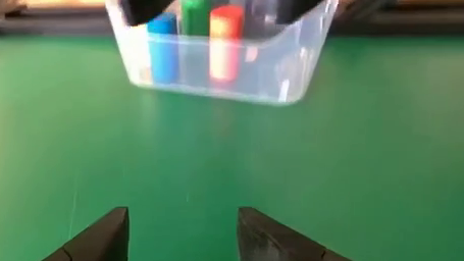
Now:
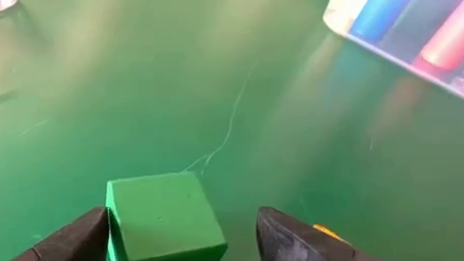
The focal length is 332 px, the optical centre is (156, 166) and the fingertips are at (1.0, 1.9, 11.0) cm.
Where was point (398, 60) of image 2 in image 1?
[199, 88]
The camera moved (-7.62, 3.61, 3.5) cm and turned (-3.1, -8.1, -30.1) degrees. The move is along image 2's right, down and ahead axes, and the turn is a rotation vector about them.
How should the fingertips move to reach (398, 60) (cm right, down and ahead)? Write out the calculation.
In image 1: (199, 88)
Lens distortion: small
With the camera's turn undone = (199, 88) rotated by (3.1, 8.1, 30.1) degrees = (287, 113)
Parallax in x = 287 − 398 = -111 px
Pixels from centre = 287 − 156 = 131 px
Depth = (focal length × move right − pixels from centre × move ahead) / parallax = (332 × (-7.62) − 131 × 3.5) / (-111) = (-2529.84 − 458.5) / (-111) = -2988.34 / (-111) = 26.9 cm
Right of the camera ≈ 19.9 cm
Down from the camera ≈ -8.7 cm
From the fingertips = (right, down, depth) − fingertips = (19.9, -8.7, 26.9) − (1.0, 1.9, 11.0) = (18.9, -10.6, 15.9) cm
Would closing now pinch that exact spot? no
